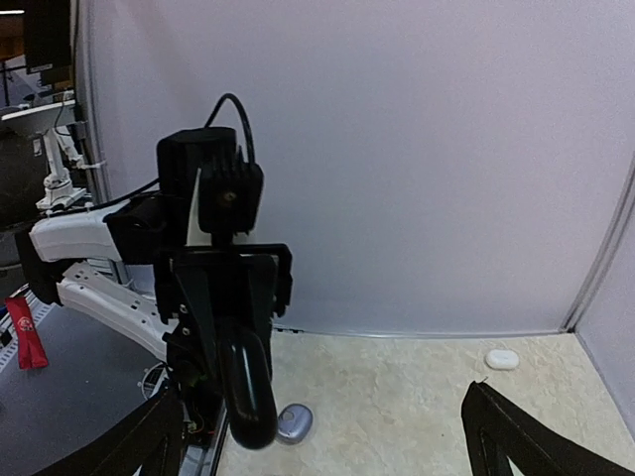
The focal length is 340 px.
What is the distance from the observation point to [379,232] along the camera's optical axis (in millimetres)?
565

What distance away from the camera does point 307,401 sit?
0.48 m

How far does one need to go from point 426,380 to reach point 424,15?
565 millimetres

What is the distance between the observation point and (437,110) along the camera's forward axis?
0.46 meters

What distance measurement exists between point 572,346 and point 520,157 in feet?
1.42

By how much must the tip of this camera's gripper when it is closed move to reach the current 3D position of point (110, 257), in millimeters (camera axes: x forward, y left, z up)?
(227, 227, 30)

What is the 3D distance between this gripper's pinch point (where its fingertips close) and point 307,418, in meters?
0.39

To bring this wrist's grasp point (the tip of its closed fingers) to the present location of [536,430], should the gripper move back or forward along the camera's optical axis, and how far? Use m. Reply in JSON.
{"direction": "back", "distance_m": 0.033}

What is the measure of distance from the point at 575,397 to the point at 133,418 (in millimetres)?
693

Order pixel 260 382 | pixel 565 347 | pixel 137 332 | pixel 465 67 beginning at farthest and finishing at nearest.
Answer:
pixel 565 347 > pixel 465 67 > pixel 137 332 > pixel 260 382

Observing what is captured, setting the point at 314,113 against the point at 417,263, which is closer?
the point at 314,113

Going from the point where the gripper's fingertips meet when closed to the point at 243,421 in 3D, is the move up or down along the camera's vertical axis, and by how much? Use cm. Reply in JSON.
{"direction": "down", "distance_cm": 3.2}

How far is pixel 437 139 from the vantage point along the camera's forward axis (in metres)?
0.48

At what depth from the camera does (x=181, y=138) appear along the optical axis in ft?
0.86

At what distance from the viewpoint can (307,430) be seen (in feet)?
1.36

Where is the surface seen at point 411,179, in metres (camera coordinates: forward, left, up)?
(0.517, -0.146, 0.089)

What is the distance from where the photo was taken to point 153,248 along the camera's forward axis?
294 mm

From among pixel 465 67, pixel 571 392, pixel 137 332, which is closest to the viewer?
pixel 137 332

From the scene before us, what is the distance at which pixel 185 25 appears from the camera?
1.340 ft

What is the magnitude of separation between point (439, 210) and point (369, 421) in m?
0.35

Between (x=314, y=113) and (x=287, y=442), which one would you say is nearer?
(x=287, y=442)

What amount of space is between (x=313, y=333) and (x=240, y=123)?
38.8cm

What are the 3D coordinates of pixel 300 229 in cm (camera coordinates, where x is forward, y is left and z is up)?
(57.0, 3.2, 1.2)

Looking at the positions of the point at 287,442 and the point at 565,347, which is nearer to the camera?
the point at 287,442

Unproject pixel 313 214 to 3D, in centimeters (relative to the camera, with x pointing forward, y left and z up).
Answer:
(55.5, 1.0, 3.6)

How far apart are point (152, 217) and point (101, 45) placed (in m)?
0.38

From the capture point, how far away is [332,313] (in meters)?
0.66
